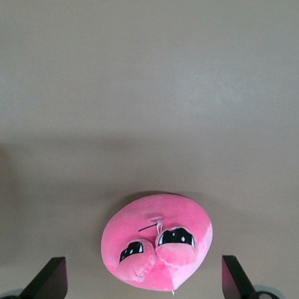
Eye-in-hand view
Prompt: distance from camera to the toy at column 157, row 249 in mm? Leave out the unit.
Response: 348

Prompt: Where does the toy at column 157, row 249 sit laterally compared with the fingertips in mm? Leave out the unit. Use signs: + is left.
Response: -6

